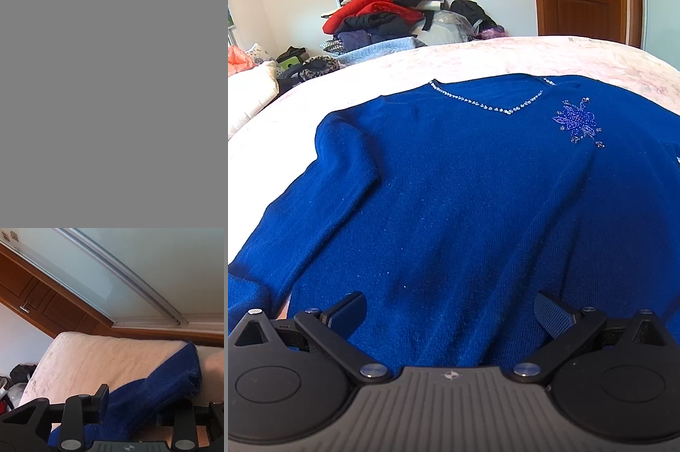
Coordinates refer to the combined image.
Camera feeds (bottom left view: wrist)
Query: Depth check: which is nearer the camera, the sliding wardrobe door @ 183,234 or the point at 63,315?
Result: sliding wardrobe door @ 183,234
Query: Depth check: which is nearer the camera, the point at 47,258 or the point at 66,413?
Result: point at 66,413
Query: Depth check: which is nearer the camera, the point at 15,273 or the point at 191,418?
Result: point at 191,418
